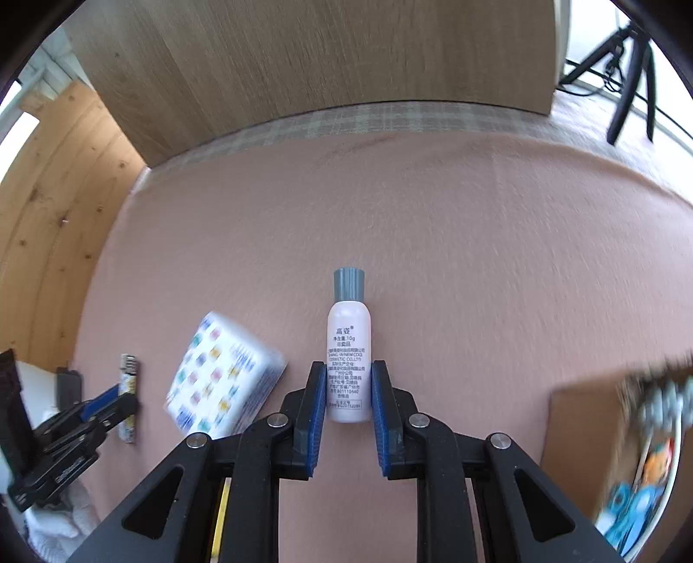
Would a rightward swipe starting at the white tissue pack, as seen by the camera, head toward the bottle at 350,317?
yes
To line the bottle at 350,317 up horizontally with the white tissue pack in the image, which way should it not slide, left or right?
right
